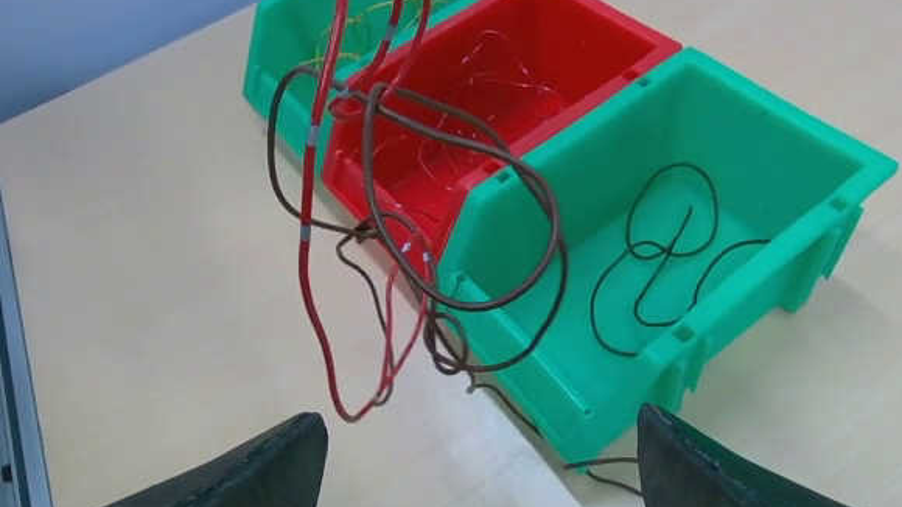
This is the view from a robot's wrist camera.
Counting only the direction the gripper points, the red box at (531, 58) is ahead of the jaw tips by 31.2 cm.
Relative to the end effector, the red box falls on the right.
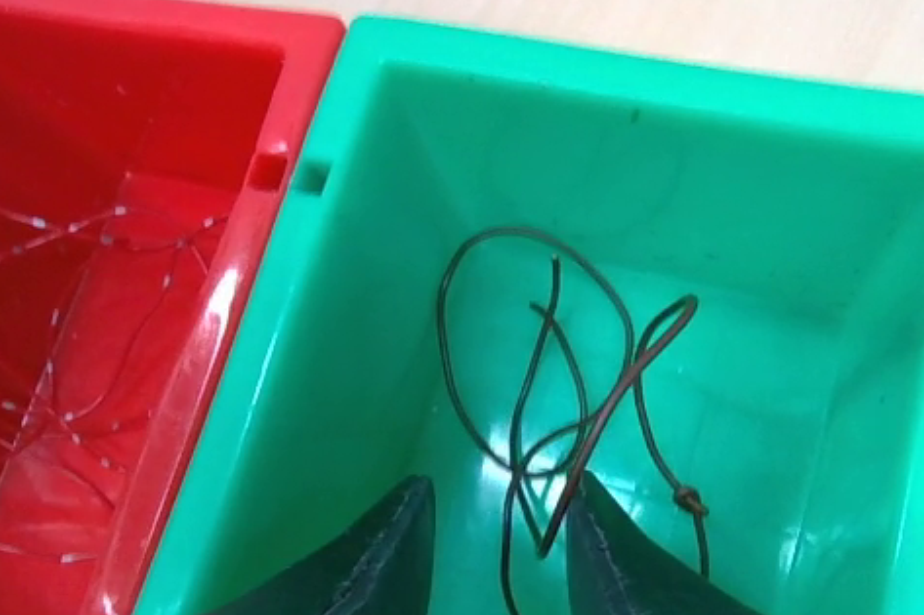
Counting only the direction the gripper points, the red box at (98, 147) is ahead of the jaw tips by 10.2 cm.
Relative to the end effector, the small knot falls on the right.
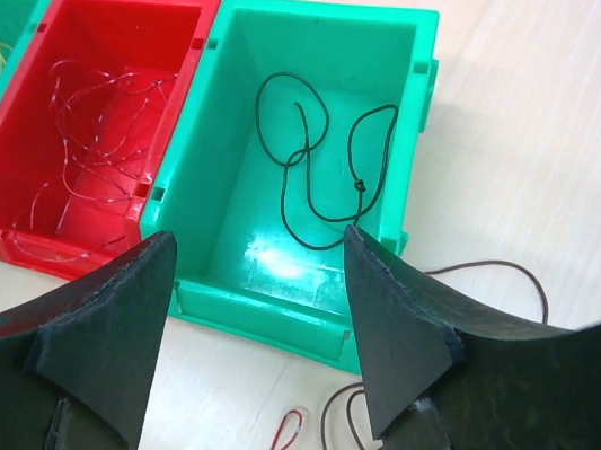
Counting only the direction the gripper points, the green box at (355, 69) is ahead of the jaw tips by 14.6 cm.
Relative to the end effector, the red box at (64, 165) falls on the left.
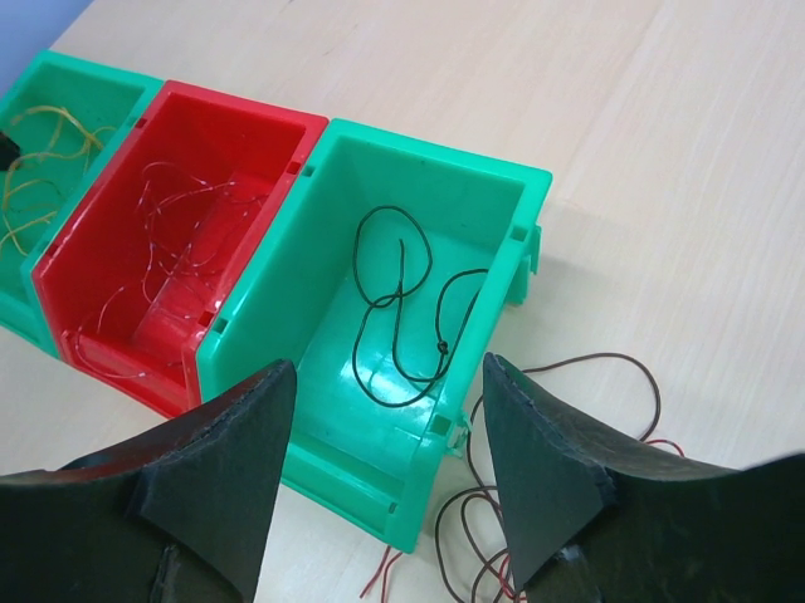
Counting only the direction the gripper points, the green box at (361, 457) is ahead of the jaw tips by 2.8 cm.
Relative to the end effector, the red box at (141, 269) falls on the left.
